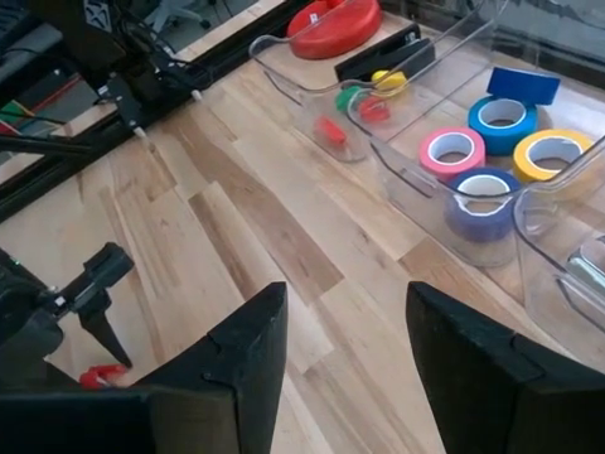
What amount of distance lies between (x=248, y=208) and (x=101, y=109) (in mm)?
472

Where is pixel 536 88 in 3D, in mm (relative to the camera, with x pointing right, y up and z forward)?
(221, 131, 377)

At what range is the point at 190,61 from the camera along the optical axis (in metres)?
0.727

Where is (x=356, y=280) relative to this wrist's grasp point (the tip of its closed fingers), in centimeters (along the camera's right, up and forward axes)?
(3.6, -3.0, 26.1)

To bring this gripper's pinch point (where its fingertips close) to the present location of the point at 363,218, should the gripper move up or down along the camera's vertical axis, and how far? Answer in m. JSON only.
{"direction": "up", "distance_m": 0.027}

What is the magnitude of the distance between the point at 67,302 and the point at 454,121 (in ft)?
1.370

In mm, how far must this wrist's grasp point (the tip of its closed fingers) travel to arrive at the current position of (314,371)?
246

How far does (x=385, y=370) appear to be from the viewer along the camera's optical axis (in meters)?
0.316

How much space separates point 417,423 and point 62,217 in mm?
556

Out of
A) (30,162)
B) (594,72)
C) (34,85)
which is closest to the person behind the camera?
(594,72)

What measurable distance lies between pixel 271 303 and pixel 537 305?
287mm

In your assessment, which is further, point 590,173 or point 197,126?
point 197,126

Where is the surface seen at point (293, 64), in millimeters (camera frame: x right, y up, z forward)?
(-14, 251, 631)

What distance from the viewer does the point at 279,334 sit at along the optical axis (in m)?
0.088

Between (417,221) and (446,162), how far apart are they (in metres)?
0.069

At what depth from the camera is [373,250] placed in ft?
1.257

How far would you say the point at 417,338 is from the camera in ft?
0.312

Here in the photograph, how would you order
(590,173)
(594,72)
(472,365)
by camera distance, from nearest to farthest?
(472,365) < (590,173) < (594,72)

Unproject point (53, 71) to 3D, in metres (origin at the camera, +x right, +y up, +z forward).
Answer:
(-0.619, 0.387, 1.019)

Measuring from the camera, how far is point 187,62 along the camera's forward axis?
2.326 feet

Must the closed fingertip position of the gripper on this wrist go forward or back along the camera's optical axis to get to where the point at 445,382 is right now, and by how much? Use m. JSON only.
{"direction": "back", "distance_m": 0.028}

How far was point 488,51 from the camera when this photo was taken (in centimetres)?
49.5

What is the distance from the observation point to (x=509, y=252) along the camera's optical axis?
1.098 ft

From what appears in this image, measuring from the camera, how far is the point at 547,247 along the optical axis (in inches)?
12.85

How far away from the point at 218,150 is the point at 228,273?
0.209 m

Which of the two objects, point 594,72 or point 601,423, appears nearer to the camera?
point 601,423

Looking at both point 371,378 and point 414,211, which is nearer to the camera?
point 371,378
